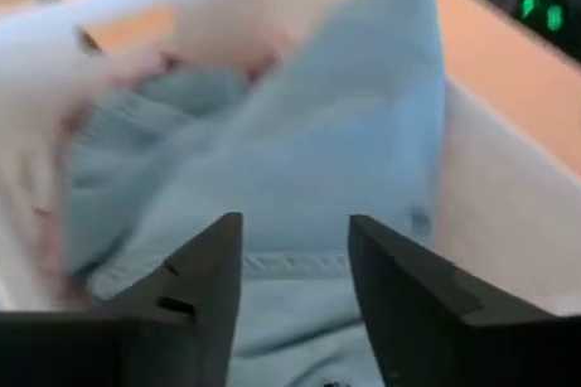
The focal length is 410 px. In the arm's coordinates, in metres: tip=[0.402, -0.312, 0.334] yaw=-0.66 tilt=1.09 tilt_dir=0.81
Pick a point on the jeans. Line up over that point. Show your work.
Jeans: pixel (290, 173)
Going straight down, the gripper lands: below the image
Gap right in the image ~ 0.036 m
Gap up in the image ~ 0.119 m
Image right, in the arm's axes = (cos(yaw), sin(yaw)) = (cos(-0.66), sin(-0.66)) = (0.790, -0.613)
Image up, in the arm's axes = (-sin(yaw), cos(yaw)) = (0.613, 0.790)
Move = gap right * image right + gap up * image up = 0.036 * (0.790, -0.613) + 0.119 * (0.613, 0.790) = (0.101, 0.072) m
New position = tip + move = (0.402, -0.312) + (0.101, 0.072) = (0.503, -0.240) m
Length of the move = sqrt(0.101**2 + 0.072**2) = 0.124 m
Lined up before the move (within 0.02 m)? 0.124 >= 0.02, so no
